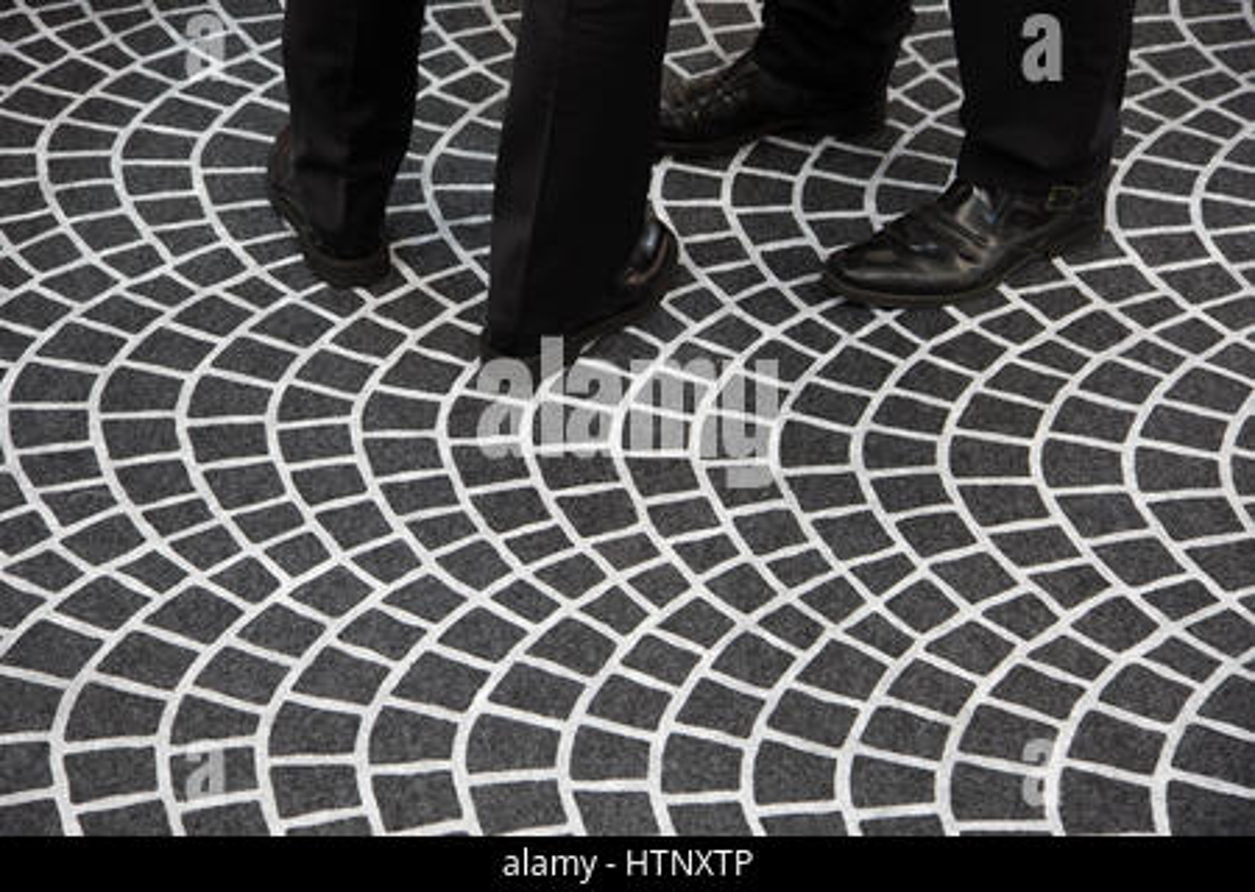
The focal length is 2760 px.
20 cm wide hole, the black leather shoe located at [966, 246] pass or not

Yes

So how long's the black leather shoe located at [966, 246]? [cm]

27.2 cm, roughly.

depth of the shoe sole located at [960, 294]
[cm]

About 258.0 cm.

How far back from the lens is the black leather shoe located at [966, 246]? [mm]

Somewhere near 2582 mm.

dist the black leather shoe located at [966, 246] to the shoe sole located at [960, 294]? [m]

Best guess: 0.045 m.

